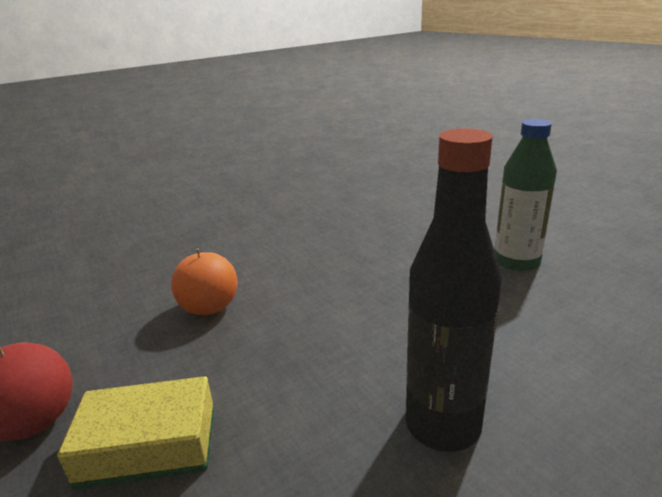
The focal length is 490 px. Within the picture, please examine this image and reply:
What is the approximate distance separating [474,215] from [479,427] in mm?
174

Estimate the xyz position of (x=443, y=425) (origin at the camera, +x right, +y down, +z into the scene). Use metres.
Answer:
(0.081, 0.128, 0.357)

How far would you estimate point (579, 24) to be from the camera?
2429mm

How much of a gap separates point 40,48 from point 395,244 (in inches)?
88.08

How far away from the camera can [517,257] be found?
0.58 m

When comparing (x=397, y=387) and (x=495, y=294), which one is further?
(x=397, y=387)

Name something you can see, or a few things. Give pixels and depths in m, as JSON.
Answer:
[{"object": "sponge", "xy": [139, 433], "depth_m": 0.352}, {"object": "bottle", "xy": [525, 199], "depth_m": 0.545}]

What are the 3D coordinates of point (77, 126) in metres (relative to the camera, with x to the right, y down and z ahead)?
(-0.703, -0.339, 1.367)

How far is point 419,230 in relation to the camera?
69.4cm

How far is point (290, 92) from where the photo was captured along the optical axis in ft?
5.38

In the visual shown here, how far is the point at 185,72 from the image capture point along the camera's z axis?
2.17 meters

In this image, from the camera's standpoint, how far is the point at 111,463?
34.8 centimetres

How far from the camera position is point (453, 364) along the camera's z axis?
12.94 inches

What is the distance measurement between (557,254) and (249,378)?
1.342ft

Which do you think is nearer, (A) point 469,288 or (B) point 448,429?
(A) point 469,288

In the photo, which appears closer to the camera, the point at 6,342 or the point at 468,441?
the point at 468,441

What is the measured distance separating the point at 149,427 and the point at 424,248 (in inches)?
9.23

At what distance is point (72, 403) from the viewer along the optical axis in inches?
17.03
